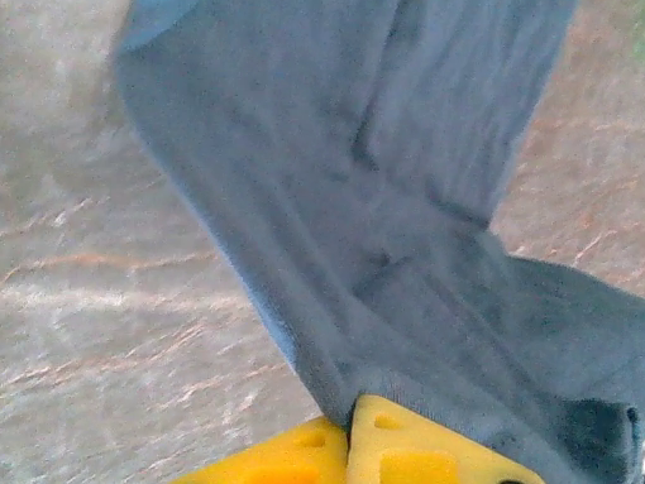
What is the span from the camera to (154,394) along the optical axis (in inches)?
8.27

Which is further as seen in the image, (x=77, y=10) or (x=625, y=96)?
(x=625, y=96)

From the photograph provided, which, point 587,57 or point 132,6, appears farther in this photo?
point 587,57

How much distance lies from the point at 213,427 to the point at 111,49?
0.541ft

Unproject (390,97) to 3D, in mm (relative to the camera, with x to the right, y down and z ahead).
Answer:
(31, -65, 224)

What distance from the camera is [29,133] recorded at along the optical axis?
0.514 feet

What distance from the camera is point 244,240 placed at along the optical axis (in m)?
0.188

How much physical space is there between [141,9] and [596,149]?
12.30 inches

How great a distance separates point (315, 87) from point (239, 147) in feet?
0.135

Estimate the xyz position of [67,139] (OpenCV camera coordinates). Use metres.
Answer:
(-0.082, -0.033, 0.163)

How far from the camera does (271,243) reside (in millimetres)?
194

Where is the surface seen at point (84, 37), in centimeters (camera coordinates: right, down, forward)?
(-7.4, -6.4, 15.6)

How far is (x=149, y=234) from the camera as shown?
188mm

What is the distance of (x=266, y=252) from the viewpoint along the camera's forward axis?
0.192 meters

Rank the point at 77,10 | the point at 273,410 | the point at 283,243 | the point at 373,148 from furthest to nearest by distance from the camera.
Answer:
the point at 273,410
the point at 373,148
the point at 283,243
the point at 77,10

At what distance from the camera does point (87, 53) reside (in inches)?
6.24

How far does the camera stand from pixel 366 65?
21.0cm

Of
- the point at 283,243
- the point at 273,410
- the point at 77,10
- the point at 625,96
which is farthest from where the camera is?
the point at 625,96

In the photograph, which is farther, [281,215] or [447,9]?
[447,9]

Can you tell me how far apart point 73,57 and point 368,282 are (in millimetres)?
145

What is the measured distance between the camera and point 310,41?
0.641 feet

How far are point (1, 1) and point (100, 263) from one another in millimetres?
85

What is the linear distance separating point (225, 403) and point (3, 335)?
0.322 ft
